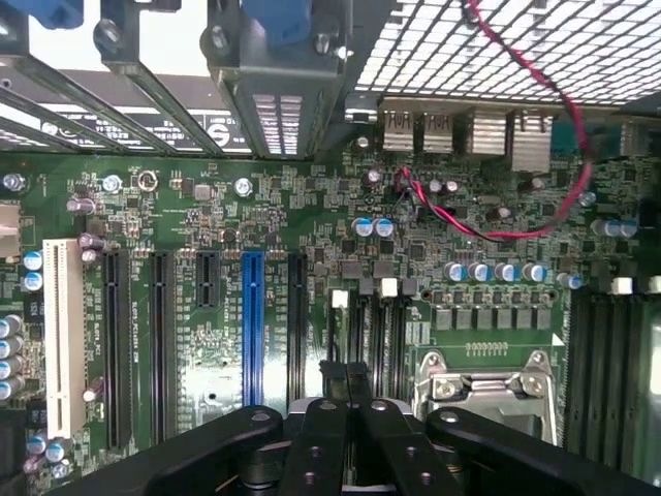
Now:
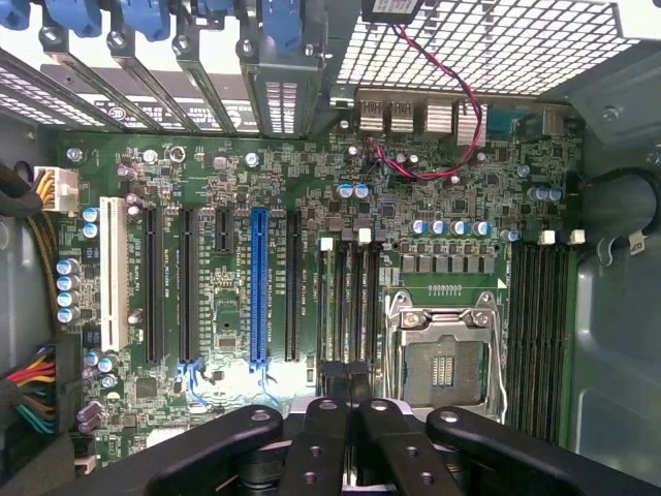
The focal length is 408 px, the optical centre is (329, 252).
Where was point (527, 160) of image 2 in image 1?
[592, 185]
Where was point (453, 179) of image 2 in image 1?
[502, 211]
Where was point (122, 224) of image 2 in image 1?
[74, 273]
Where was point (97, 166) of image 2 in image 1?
[44, 197]
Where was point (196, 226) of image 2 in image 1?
[172, 273]
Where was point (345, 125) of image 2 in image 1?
[364, 143]
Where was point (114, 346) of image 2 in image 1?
[64, 431]
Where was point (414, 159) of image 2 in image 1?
[453, 187]
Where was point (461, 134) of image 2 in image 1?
[517, 157]
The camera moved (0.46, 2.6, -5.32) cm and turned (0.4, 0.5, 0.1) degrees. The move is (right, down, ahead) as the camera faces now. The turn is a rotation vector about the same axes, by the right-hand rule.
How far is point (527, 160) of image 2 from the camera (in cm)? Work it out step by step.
Same point in image 1: (592, 185)
Lens distortion: small
With the camera's turn undone = (592, 185) rotated by (-0.4, -0.5, -0.1) degrees = (587, 188)
Shift in x = 587 - 527 = 60 px
Pixels from centre = 587 - 329 = 258 px
Depth = (focal length * move right - pixels from centre * move ahead) / shift = (408 * 0.46 - 258 * (-5.32)) / 60 = (187.68 - (-1372.56)) / 60 = 1560.24 / 60 = 26.0 cm
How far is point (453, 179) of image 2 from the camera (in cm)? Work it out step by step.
Same point in image 1: (502, 211)
Lens distortion: small
With the camera's turn undone = (502, 211) rotated by (-0.4, -0.5, -0.1) degrees = (498, 214)
Shift in x = 498 - 453 = 45 px
Pixels from centre = 498 - 329 = 169 px
Depth = (focal length * move right - pixels from centre * move ahead) / shift = (408 * 0.46 - 169 * (-5.32)) / 45 = (187.68 - (-899.08)) / 45 = 1086.76 / 45 = 24.2 cm
